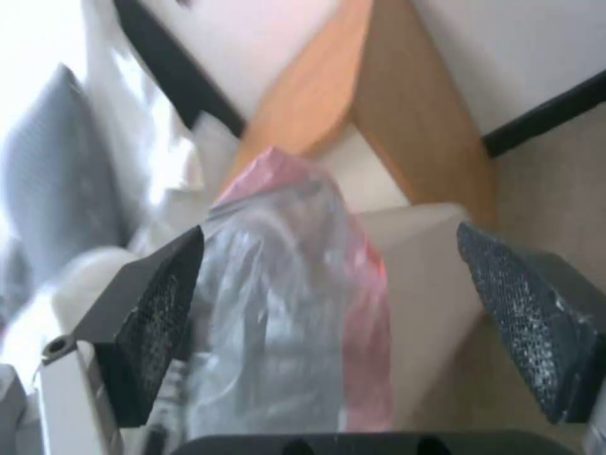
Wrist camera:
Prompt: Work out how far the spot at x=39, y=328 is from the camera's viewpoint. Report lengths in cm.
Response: Around 41.5 centimetres

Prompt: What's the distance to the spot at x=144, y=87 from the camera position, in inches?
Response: Around 27.7 inches

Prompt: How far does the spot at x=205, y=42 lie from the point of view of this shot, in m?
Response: Around 0.745 metres

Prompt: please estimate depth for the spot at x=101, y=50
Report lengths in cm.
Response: Around 68.6 centimetres

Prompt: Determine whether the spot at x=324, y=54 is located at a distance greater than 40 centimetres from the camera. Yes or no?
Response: Yes

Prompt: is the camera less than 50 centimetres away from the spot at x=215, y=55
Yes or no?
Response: No

